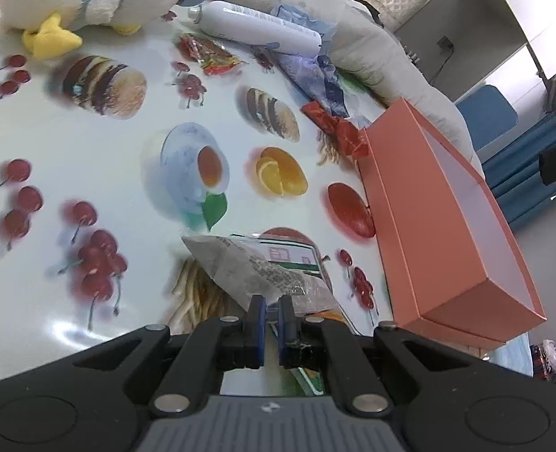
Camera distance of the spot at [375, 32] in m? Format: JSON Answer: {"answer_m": 0.72}
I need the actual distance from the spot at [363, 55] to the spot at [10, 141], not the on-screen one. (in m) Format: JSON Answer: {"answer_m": 0.76}
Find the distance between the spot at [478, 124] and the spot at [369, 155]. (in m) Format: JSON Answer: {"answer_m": 1.61}
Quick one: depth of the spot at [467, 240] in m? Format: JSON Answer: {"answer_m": 0.31}
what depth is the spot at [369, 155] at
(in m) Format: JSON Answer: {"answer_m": 0.50}
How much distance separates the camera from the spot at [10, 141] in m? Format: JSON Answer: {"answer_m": 0.18}
